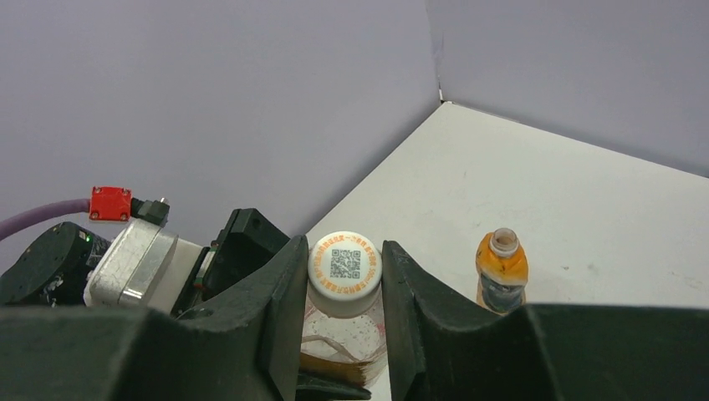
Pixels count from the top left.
- the orange bottle depth value: 42 centimetres.
- the printed code width, estimated: 1 centimetre.
- distance from the orange bottle seen at (501,259) to the printed code seen at (345,258): 34 centimetres.
